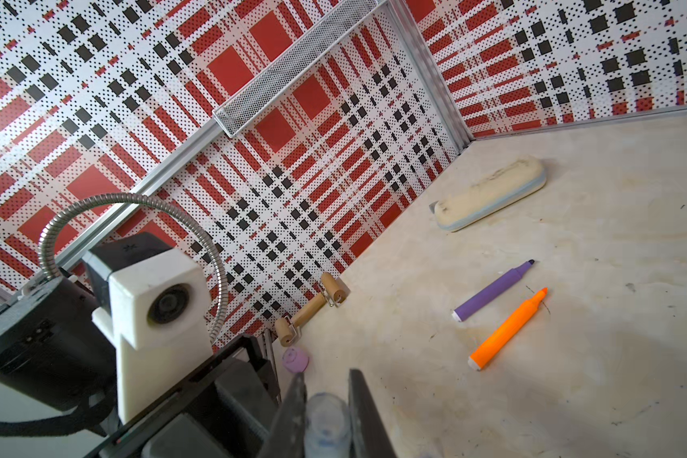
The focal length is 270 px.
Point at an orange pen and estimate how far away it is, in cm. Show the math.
Location: (507, 334)
Edges: (471, 368), (546, 288)
Size in the image = sqrt((546 - 471)**2 + (368 - 288)**2) = 110 px
True size ~ 12.4 cm
Depth = focal length * true size / size in the image = 270 * 12.4 / 110 = 30.4 cm
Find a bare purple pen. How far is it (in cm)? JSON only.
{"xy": [490, 289], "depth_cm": 35.8}
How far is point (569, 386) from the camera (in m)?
0.249
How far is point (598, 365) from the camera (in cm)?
24.7
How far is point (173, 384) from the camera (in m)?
0.153
